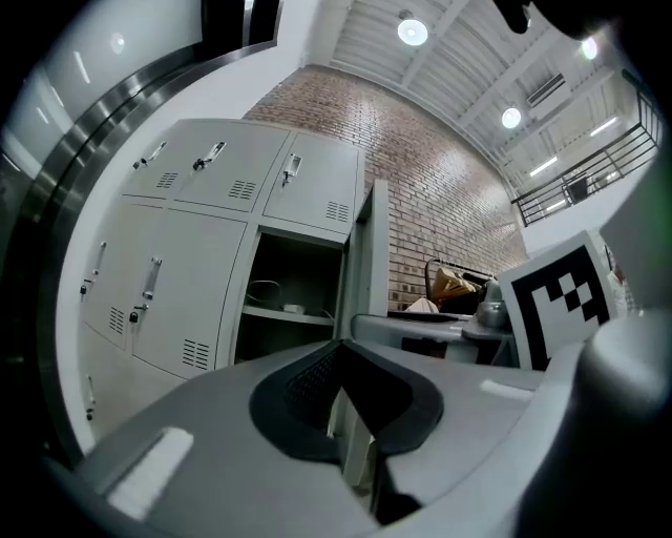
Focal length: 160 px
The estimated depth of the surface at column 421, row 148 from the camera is 1.56 m.
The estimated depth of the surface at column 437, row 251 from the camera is 1.14 m.
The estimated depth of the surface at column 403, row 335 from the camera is 0.10 m.
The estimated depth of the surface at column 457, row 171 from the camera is 1.75 m.
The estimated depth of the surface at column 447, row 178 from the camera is 1.57 m.
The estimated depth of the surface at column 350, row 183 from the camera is 0.51 m.
